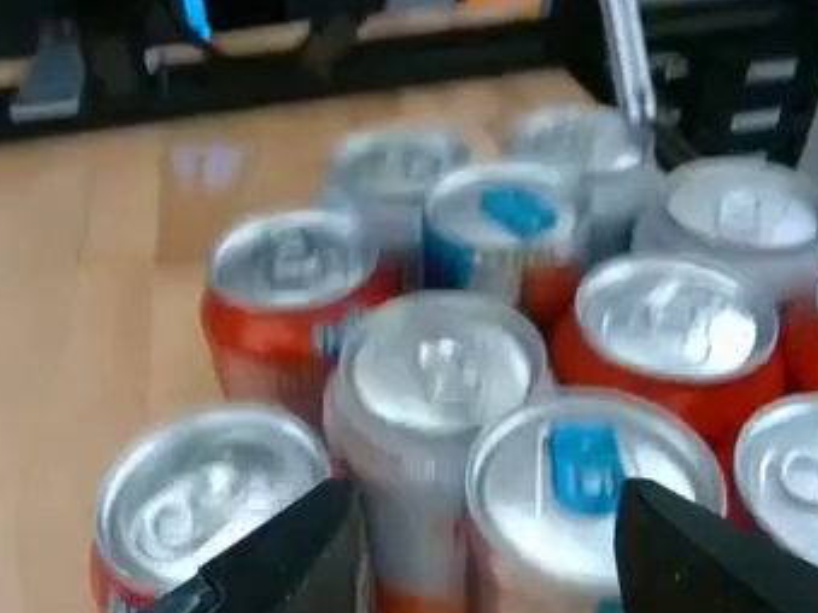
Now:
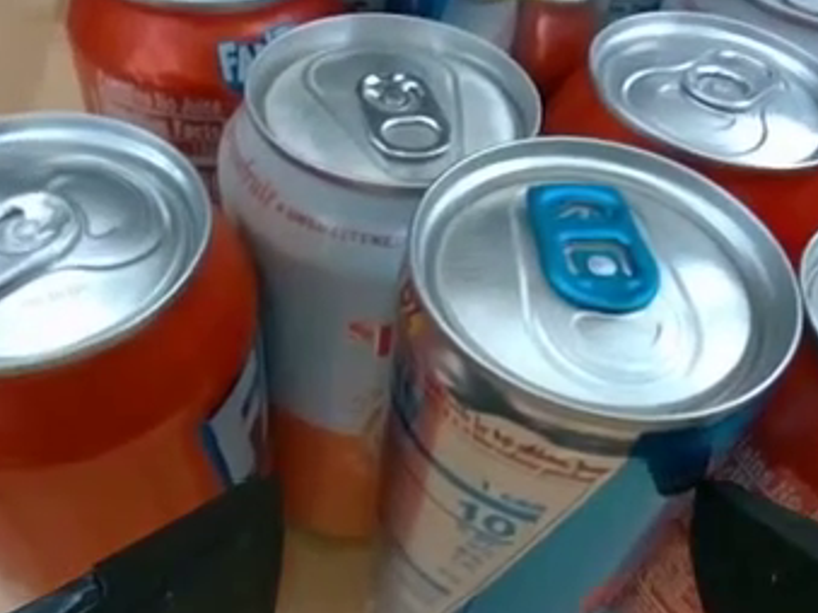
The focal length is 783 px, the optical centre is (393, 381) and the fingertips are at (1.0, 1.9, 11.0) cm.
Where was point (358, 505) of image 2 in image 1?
out of view
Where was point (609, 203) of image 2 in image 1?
[597, 432]
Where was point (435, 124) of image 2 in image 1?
[472, 374]
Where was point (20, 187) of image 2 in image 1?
[205, 459]
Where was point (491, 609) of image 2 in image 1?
out of view
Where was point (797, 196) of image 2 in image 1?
[734, 395]
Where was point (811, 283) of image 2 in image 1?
[745, 463]
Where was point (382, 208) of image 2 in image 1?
[443, 446]
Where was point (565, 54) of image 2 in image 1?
[559, 294]
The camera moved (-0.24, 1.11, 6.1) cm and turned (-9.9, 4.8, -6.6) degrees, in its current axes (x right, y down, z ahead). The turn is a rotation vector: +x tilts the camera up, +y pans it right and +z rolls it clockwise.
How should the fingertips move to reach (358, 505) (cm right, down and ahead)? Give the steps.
Match in image 1: out of view, so can't triangulate
Depth ≈ 19.4 cm
Right of the camera = (x − centre x) × depth / focal length = (358 − 393) × 19.4 / 783 = -0.9 cm
Down from the camera = (y − centre y) × depth / focal length = (505 − 381) × 19.4 / 783 = 3.1 cm
From the fingertips = (right, down, depth) − fingertips = (-0.9, 3.1, 19.4) − (1.0, 1.9, 11.0) = (-1.9, 1.2, 8.4) cm
Between the fingers? no
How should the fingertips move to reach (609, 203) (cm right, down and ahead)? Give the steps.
Match in image 1: (597, 432)
Lens distortion: small
Corrected for the turn = (597, 432) rotated by (9.9, -4.8, 6.6) degrees = (529, 316)
Shift in y = 316 − 203 = 113 px
Pixels from centre = 316 − 381 = -65 px
Depth = (focal length × move down − pixels from centre × move ahead) / shift = (783 × 1.11 − (-65) × 6.1) / 113 = (869.13 − (-396.5)) / 113 = 1265.63 / 113 = 11.2 cm
Right of the camera = (x − centre x) × depth / focal length = (609 − 393) × 11.2 / 783 = 3.1 cm
Down from the camera = (y − centre y) × depth / focal length = (203 − 381) × 11.2 / 783 = -2.5 cm
From the fingertips = (right, down, depth) − fingertips = (3.1, -2.5, 11.2) − (1.0, 1.9, 11.0) = (2.1, -4.4, 0.2) cm
Between the fingers? no
